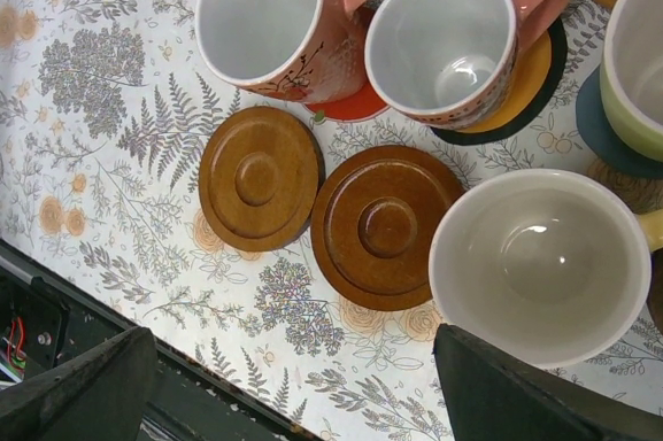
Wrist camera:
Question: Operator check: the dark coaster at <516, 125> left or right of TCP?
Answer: Right, that's it.

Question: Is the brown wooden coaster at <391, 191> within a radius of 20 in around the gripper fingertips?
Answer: yep

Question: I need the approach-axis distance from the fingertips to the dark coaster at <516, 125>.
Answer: About 17.4 cm along the axis.

